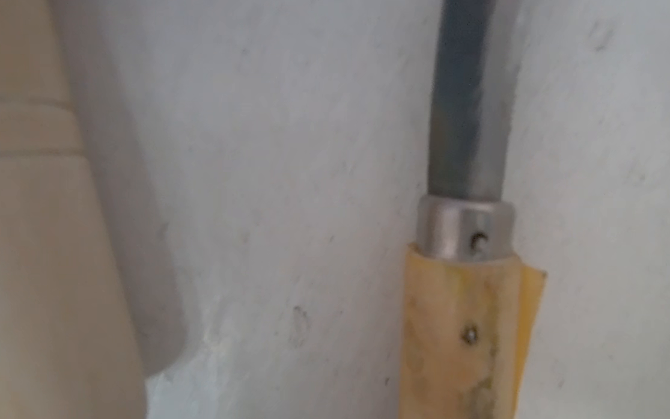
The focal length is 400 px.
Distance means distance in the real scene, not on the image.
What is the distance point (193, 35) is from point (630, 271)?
95 mm

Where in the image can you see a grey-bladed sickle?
[458,412]

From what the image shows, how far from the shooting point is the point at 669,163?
0.075 meters

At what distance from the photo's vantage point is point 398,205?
7.8 centimetres

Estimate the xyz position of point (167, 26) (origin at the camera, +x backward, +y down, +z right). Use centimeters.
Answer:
(-7.6, -2.7, -2.6)

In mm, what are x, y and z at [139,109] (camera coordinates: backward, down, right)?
(-77, -15, -32)

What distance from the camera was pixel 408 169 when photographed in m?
0.077

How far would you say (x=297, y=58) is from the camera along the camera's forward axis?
7.5cm

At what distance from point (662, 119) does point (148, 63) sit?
95 mm

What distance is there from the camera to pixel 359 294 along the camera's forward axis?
0.081 meters

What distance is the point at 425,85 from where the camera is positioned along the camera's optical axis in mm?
75

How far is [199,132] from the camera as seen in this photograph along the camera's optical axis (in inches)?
3.06

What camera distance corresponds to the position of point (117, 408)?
0.068 metres

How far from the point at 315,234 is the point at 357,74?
2.9cm
